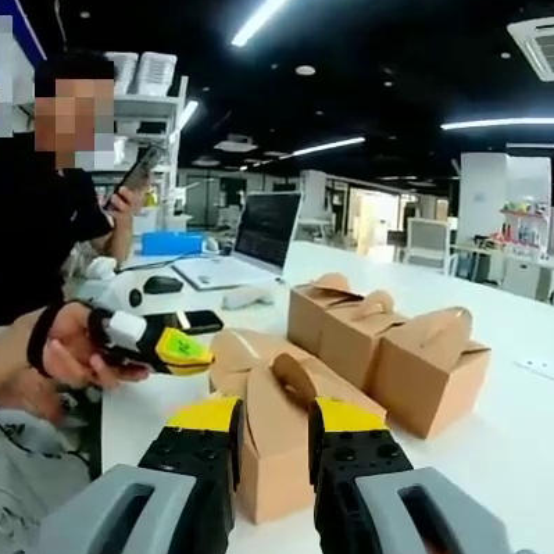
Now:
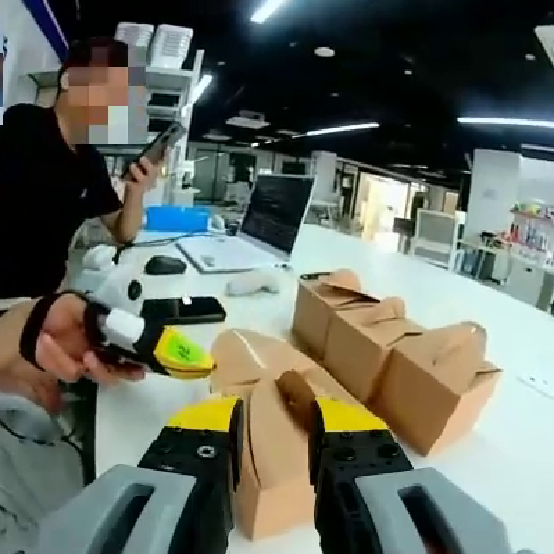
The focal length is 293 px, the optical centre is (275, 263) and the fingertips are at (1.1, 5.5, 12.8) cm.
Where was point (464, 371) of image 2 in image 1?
[451, 351]
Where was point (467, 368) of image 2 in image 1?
[453, 348]
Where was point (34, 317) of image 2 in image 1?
[39, 326]
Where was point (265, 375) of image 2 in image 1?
[261, 364]
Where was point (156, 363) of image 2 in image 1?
[158, 360]
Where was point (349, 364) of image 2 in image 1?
[343, 359]
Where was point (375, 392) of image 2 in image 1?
[369, 381]
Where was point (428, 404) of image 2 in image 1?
[420, 387]
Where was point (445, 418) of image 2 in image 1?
[437, 398]
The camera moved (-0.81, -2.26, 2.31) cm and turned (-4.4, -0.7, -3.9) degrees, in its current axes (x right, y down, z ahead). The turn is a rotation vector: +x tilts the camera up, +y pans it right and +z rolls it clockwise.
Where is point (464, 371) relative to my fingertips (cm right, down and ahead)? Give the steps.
Same point in image 1: (451, 351)
Lens distortion: too large to triangulate
Estimated depth ≈ 21.5 cm
Right of the camera ≈ 17.4 cm
Down from the camera ≈ 10.0 cm
Offset = (right, down, depth) − fingertips = (17.4, 10.0, 21.5) − (1.1, 5.5, 12.8) = (16.3, 4.5, 8.7) cm
Is that point where the fingertips would close? no
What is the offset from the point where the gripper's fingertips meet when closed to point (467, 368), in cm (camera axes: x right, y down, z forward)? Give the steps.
Same point in image 1: (453, 348)
Lens distortion: too large to triangulate
Estimated depth ≈ 21.6 cm
Right of the camera ≈ 17.8 cm
Down from the camera ≈ 9.8 cm
Offset = (right, down, depth) − fingertips = (17.8, 9.8, 21.6) − (1.1, 5.5, 12.8) = (16.7, 4.3, 8.8) cm
Is that point where the fingertips would close? no
